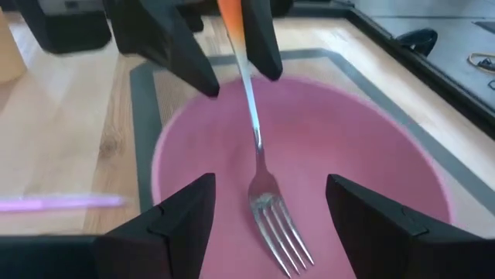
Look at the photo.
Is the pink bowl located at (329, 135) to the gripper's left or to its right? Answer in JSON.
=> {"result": "right"}
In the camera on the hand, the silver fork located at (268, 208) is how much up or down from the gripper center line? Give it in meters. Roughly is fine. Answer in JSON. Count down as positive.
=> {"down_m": 0.06}
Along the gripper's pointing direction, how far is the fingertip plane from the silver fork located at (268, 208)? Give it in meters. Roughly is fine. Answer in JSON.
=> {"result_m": 0.06}
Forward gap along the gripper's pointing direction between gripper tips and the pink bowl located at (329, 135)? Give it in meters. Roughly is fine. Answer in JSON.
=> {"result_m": 0.08}
